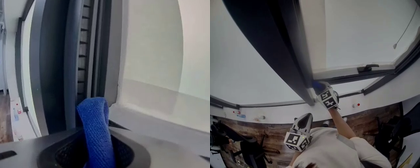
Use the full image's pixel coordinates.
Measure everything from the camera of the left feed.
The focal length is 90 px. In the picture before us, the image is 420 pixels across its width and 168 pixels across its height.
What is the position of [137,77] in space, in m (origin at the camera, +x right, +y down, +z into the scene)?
(0.051, -0.009, 0.133)

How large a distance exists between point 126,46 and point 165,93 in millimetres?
91

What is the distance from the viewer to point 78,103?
3.88 inches

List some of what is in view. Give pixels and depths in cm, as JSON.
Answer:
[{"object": "blue cloth", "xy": [95, 125], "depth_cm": 6.9}]

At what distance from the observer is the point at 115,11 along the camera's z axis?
0.317 ft

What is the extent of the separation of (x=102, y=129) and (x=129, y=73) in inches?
3.95

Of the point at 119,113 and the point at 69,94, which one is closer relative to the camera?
the point at 69,94

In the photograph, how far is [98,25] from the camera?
0.298ft

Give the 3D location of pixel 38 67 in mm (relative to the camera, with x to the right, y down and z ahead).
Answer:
(-77, -20, 83)

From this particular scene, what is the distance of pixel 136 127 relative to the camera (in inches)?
3.97

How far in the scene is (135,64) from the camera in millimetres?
132

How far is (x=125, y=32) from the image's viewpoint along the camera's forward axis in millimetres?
128

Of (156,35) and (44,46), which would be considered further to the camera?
(156,35)

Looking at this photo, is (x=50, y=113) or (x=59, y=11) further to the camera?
(x=50, y=113)

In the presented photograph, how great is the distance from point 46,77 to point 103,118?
7.9cm

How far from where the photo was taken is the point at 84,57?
92 millimetres

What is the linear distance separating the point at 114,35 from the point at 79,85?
0.077 metres

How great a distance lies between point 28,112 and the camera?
121.5cm
